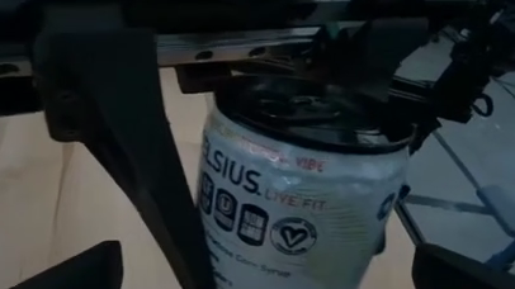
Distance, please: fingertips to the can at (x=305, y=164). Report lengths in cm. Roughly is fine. I estimate 3 cm.
